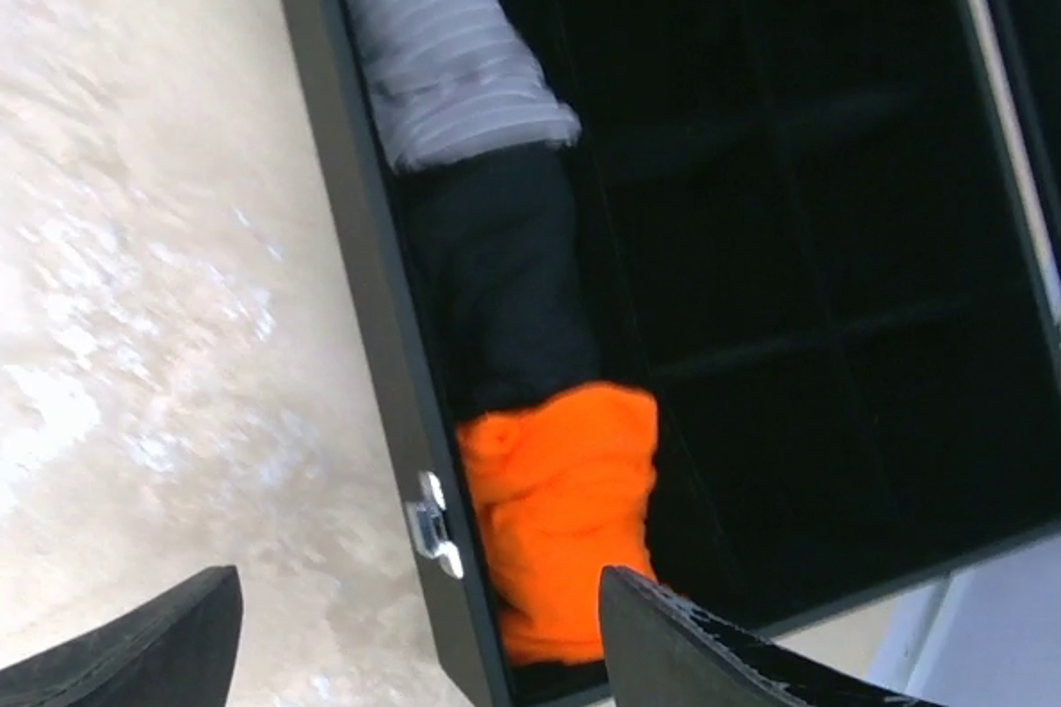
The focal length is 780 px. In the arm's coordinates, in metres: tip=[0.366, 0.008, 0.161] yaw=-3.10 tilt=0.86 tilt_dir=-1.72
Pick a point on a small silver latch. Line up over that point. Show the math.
Small silver latch: at (435, 547)
Spot straight below the gripper: (331, 525)
Error right in the image ≈ 0.023 m
Error up in the image ≈ -0.002 m
Image right, in the arm's axes = (cos(yaw), sin(yaw)) = (cos(-3.10), sin(-3.10)) = (-0.999, -0.042)
Image up, in the arm's axes = (-sin(yaw), cos(yaw)) = (0.042, -0.999)
Move = error right × image right + error up × image up = 0.023 × (-0.999, -0.042) + (-0.002) × (0.042, -0.999) = (-0.023, 0.001) m
Target = tip + move = (0.366, 0.008) + (-0.023, 0.001) = (0.343, 0.009) m
Length of the move = √((-0.023)² + 0.001²) = 0.023 m
Lined up before moving (within 0.02 m)? 0.023 ≥ 0.02, so no
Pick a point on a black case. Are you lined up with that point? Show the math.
Black case: at (869, 282)
Spot straight below the gripper: (331, 525)
Error right in the image ≈ 0.204 m
Error up in the image ≈ 0.094 m
Image right, in the arm's axes = (cos(yaw), sin(yaw)) = (cos(-3.10), sin(-3.10)) = (-0.999, -0.042)
Image up, in the arm's axes = (-sin(yaw), cos(yaw)) = (0.042, -0.999)
Move = error right × image right + error up × image up = 0.204 × (-0.999, -0.042) + 0.094 × (0.042, -0.999) = (-0.200, -0.102) m
Target = tip + move = (0.366, 0.008) + (-0.200, -0.102) = (0.166, -0.094) m
Length of the move = √((-0.200)² + (-0.102)²) = 0.225 m
Lined up (within 0.02 m)? 0.225 ≥ 0.02, so no
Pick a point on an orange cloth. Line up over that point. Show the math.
Orange cloth: at (559, 472)
Spot straight below the gripper: (331, 525)
Error right in the image ≈ 0.069 m
Error up in the image ≈ 0.020 m
Image right, in the arm's axes = (cos(yaw), sin(yaw)) = (cos(-3.10), sin(-3.10)) = (-0.999, -0.042)
Image up, in the arm's axes = (-sin(yaw), cos(yaw)) = (0.042, -0.999)
Move = error right × image right + error up × image up = 0.069 × (-0.999, -0.042) + 0.020 × (0.042, -0.999) = (-0.068, -0.023) m
Target = tip + move = (0.366, 0.008) + (-0.068, -0.023) = (0.298, -0.015) m
Length of the move = √((-0.068)² + (-0.023)²) = 0.072 m
Lined up before moving (within 0.02 m)? 0.072 ≥ 0.02, so no
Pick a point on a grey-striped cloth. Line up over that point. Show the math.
Grey-striped cloth: at (461, 95)
Spot straight below the gripper: (331, 525)
Error right in the image ≈ 0.035 m
Error up in the image ≈ 0.146 m
Image right, in the arm's axes = (cos(yaw), sin(yaw)) = (cos(-3.10), sin(-3.10)) = (-0.999, -0.042)
Image up, in the arm's axes = (-sin(yaw), cos(yaw)) = (0.042, -0.999)
Move = error right × image right + error up × image up = 0.035 × (-0.999, -0.042) + 0.146 × (0.042, -0.999) = (-0.029, -0.147) m
Target = tip + move = (0.366, 0.008) + (-0.029, -0.147) = (0.337, -0.139) m
Length of the move = √((-0.029)² + (-0.147)²) = 0.150 m
Lined up before moving (within 0.02 m)? 0.150 ≥ 0.02, so no
